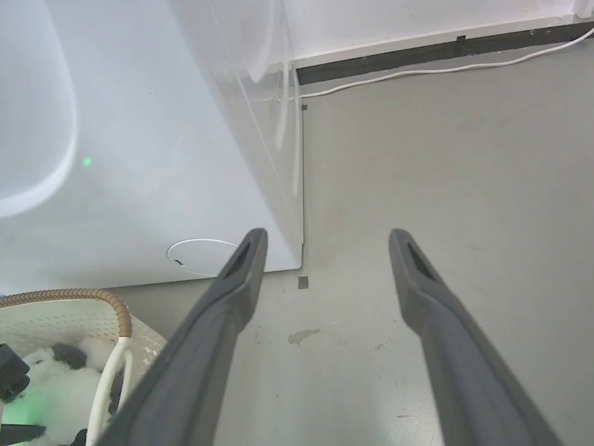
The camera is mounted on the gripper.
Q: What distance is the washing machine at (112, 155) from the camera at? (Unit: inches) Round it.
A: 10 inches.
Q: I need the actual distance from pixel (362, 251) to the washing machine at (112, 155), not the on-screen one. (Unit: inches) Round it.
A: 14 inches.
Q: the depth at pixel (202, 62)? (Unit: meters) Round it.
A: 0.20 meters.
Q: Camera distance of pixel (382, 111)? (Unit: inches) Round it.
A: 26 inches.
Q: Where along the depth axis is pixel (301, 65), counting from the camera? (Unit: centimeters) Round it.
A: 74 centimeters.
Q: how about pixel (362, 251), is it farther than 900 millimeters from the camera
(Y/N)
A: N.
